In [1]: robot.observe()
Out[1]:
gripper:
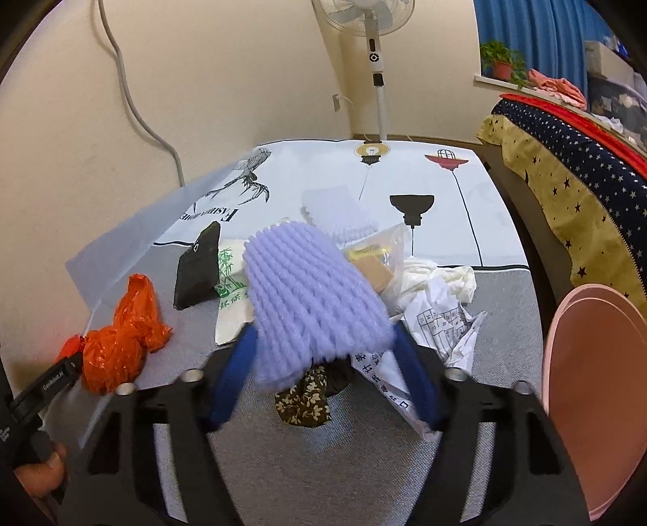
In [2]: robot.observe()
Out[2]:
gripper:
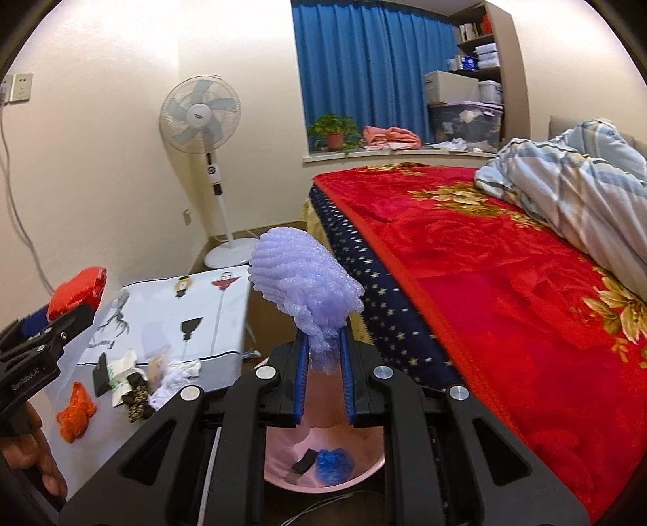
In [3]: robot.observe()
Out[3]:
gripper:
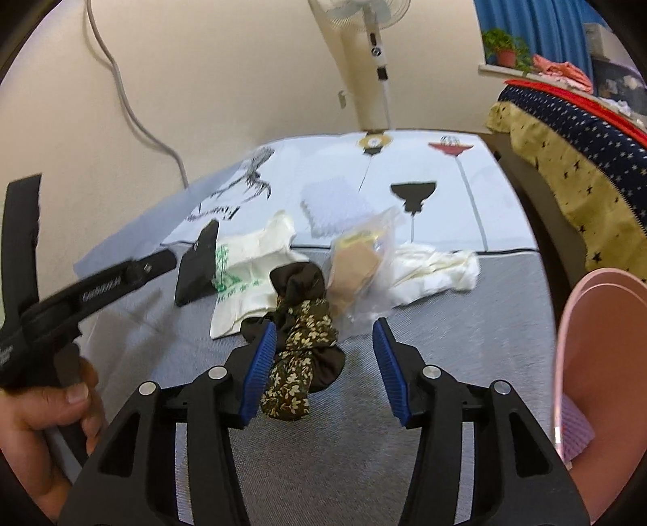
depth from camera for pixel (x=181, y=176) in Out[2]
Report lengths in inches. 48.6 inches
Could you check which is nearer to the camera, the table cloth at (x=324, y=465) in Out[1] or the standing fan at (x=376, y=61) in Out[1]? the table cloth
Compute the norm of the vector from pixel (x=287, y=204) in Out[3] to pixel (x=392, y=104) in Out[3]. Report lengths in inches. 49.9 inches
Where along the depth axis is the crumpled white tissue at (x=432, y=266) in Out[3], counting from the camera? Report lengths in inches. 6.3 inches
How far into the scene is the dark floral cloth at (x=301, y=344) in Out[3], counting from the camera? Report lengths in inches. 5.2 inches
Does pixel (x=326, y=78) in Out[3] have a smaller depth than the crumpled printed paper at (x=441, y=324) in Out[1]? no
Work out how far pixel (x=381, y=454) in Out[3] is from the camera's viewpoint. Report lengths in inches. 4.0 inches
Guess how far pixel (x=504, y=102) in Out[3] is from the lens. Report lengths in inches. 22.6 inches
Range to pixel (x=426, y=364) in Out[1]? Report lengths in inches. 3.1 inches
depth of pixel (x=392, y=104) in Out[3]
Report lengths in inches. 45.4 inches
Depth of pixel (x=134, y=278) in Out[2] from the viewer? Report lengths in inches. 28.7 inches
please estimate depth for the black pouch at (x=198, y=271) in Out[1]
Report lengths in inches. 8.8 inches
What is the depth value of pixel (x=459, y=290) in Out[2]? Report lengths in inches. 11.1 inches
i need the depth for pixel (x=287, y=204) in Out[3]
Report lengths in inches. 12.3 inches
